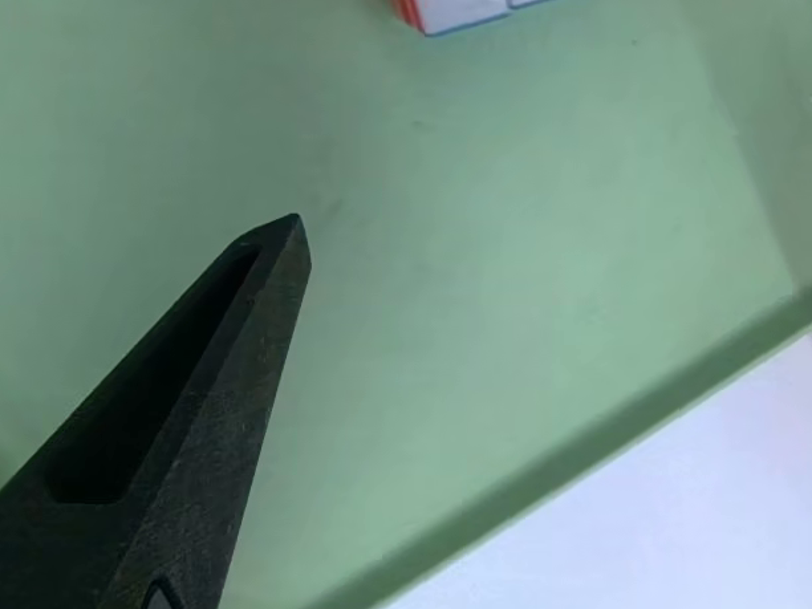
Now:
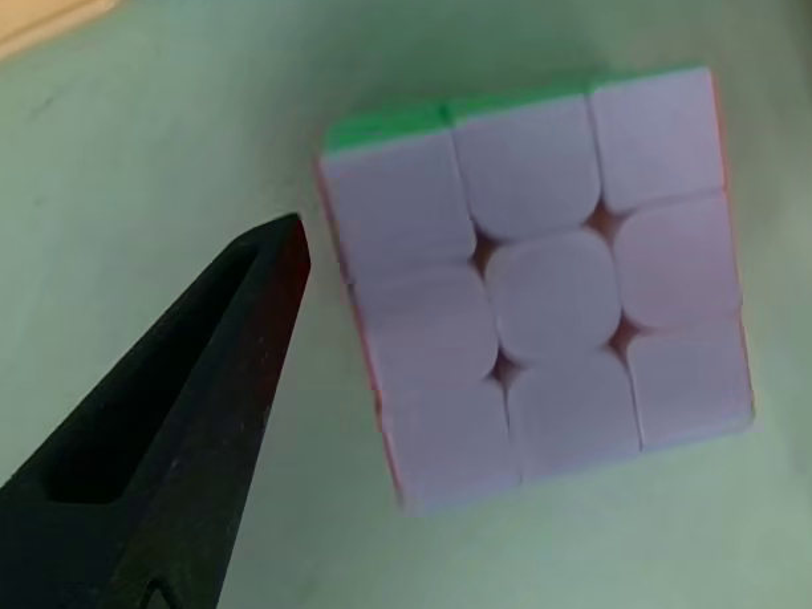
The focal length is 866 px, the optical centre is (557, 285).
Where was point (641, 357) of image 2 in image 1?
out of view
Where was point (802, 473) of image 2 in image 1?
[723, 105]
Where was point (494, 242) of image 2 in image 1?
out of view
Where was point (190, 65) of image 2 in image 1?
out of view
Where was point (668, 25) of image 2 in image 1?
out of view
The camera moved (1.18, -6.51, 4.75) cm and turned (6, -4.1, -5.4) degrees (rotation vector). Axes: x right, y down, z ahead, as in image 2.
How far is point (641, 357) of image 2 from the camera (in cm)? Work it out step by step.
Same point in image 1: out of view, so can't triangulate
Depth: about 12.6 cm
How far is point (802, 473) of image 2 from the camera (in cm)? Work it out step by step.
Same point in image 1: (723, 105)
Lens distortion: small
Corrected for the turn = (723, 105) rotated by (-6, 4.1, 5.4) degrees = (797, 215)
Shift in y = 215 - 473 = -258 px
Pixels from centre = 215 - 285 = -70 px
Depth = (focal length * move down - pixels from centre * move ahead) / shift = (866 * (-6.51) - (-70) * 4.75) / (-258) = (-5637.66 - (-332.5)) / (-258) = -5305.16 / (-258) = 20.6 cm
